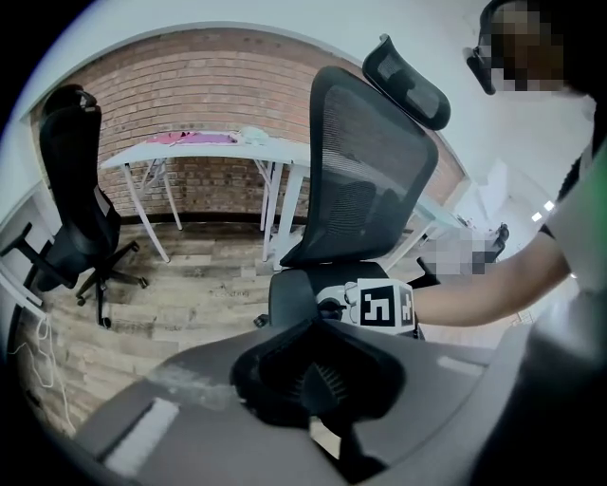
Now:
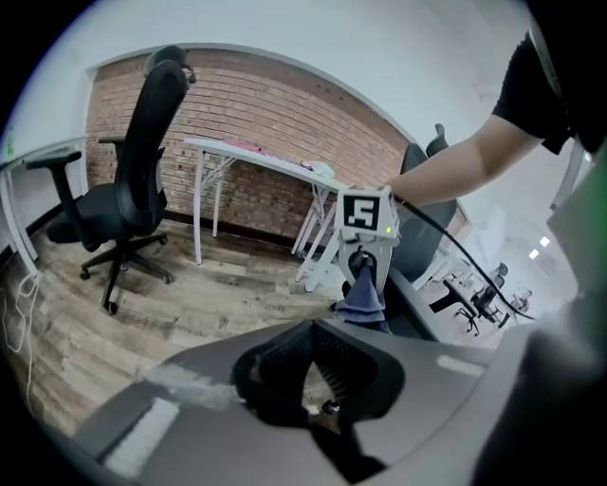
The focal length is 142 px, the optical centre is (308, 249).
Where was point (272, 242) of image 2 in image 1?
[239, 221]
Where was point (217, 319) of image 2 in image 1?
[187, 312]
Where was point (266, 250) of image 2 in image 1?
[234, 231]
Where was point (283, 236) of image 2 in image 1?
[248, 213]
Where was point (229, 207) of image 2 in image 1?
[186, 196]
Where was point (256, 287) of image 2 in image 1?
[222, 274]
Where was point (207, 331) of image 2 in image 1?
[180, 325]
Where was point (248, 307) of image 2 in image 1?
[213, 296]
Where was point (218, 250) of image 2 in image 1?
[184, 243]
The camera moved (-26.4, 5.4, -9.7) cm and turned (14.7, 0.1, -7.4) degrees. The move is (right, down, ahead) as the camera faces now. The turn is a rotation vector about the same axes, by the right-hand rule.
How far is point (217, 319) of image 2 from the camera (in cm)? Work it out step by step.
Match in image 1: (187, 312)
Lens distortion: too large to triangulate
Estimated depth: about 62.1 cm
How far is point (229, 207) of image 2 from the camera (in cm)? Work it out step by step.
Match in image 1: (186, 196)
Lens distortion: too large to triangulate
Estimated depth: about 108.4 cm
